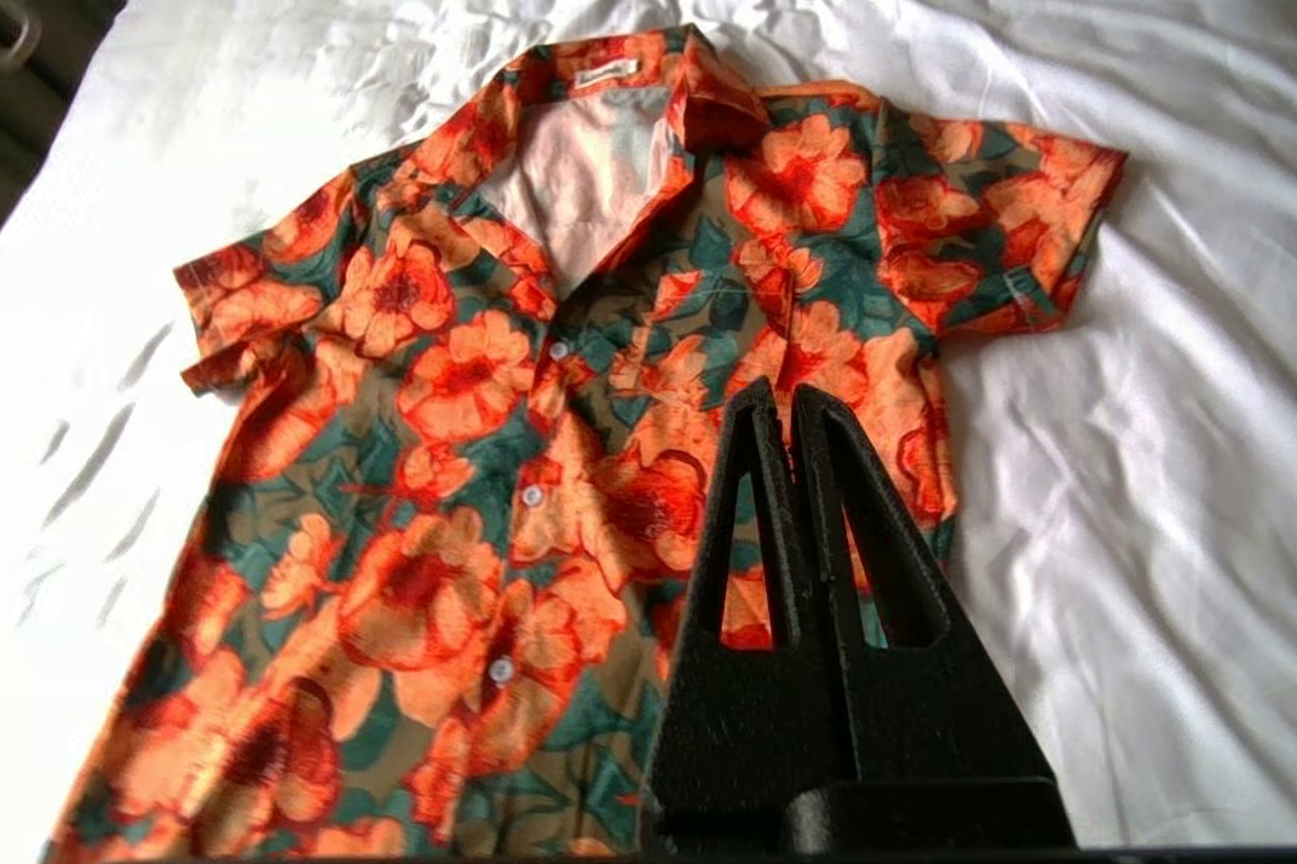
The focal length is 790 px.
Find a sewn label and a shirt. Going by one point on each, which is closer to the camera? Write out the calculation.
Sewn label: pixel (620, 68), depth ≈ 63.7 cm
Shirt: pixel (662, 234), depth ≈ 55.6 cm
Compare the depths: 55.6 < 63.7
Closer to the camera: shirt
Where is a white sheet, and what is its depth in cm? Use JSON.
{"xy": [1227, 552], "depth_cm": 37.8}
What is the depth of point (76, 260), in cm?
69.7
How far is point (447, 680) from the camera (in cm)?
44.4
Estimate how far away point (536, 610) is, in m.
0.453
